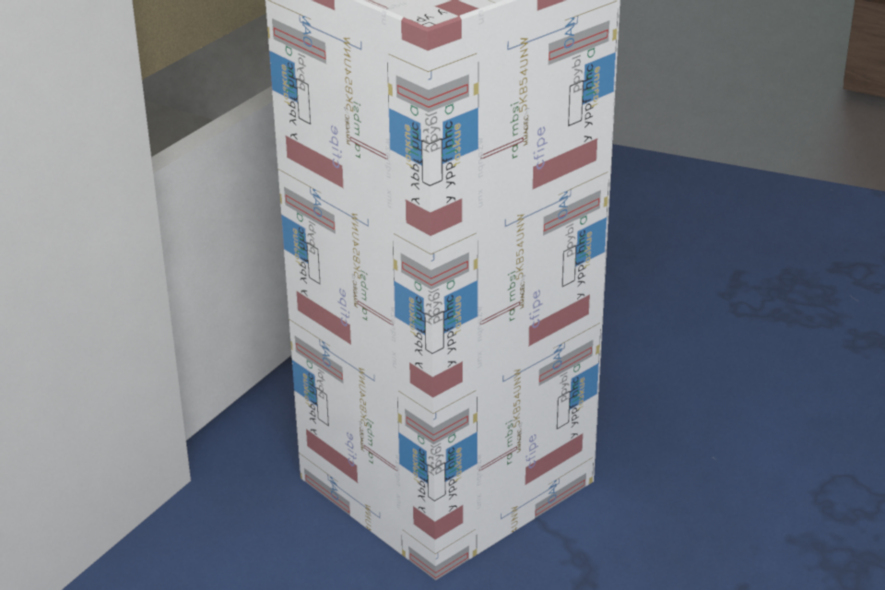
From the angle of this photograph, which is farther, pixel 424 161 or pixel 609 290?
pixel 609 290

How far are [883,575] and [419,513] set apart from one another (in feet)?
0.48

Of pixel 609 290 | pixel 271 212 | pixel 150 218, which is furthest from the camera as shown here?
pixel 609 290

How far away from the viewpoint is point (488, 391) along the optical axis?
0.47 meters

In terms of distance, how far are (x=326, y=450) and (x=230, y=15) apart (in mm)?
145

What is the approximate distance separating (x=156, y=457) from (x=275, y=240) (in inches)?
3.63

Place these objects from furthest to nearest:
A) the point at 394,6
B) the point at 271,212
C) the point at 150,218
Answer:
the point at 271,212
the point at 150,218
the point at 394,6

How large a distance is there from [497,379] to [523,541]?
6.6 centimetres

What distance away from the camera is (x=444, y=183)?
0.41m

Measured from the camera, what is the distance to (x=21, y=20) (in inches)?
15.87

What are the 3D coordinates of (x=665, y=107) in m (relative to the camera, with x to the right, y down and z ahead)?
(0.353, -0.297, 2.445)

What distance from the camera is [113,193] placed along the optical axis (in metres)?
0.45

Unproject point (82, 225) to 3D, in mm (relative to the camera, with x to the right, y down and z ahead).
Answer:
(-104, -20, 446)

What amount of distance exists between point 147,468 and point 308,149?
0.13 meters

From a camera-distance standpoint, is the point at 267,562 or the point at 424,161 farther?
the point at 267,562

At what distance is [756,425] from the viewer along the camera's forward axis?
1.816 ft

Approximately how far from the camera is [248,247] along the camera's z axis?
0.54 metres

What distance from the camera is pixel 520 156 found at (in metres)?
0.43

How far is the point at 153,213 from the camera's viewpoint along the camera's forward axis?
18.59 inches

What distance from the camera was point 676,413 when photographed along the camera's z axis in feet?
1.84

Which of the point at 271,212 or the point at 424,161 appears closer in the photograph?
the point at 424,161

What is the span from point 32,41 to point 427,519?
18.4 cm

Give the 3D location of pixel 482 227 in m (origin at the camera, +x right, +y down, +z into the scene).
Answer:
(0.011, -0.019, 0.433)
